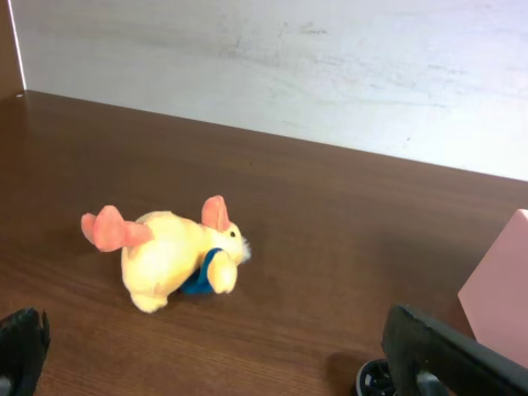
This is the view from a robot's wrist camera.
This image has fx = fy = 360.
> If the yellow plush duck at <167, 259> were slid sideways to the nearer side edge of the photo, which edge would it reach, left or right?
Left
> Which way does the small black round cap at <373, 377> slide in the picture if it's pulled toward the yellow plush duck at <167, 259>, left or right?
Left
